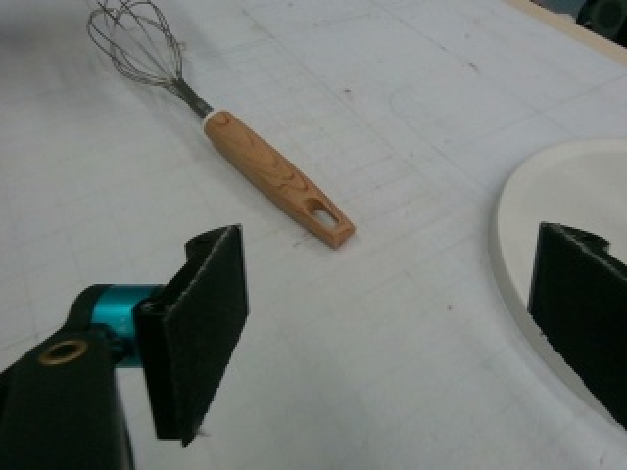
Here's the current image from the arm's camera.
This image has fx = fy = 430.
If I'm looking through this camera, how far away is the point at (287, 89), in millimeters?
328 mm, roughly.
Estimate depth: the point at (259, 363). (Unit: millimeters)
Roughly 190 mm from the viewpoint.
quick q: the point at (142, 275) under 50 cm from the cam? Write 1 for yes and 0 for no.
1
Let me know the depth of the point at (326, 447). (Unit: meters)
Estimated at 0.17 m.
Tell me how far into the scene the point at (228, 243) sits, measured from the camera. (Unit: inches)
Approximately 4 in.
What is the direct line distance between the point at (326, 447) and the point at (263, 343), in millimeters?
It comes to 52 mm.
